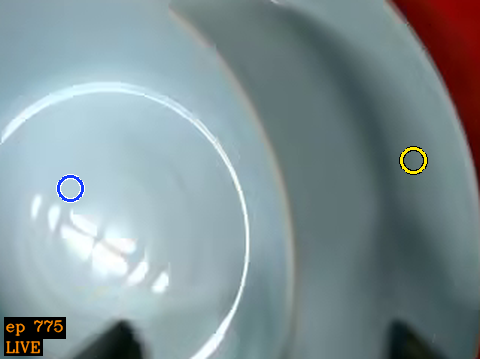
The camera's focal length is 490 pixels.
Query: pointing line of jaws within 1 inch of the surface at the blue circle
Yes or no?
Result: no
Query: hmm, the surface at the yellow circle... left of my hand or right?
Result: right
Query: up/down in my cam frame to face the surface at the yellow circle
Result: up
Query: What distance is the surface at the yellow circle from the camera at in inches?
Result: 4.6 inches
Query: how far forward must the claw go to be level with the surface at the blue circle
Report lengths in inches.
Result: 2.2 inches
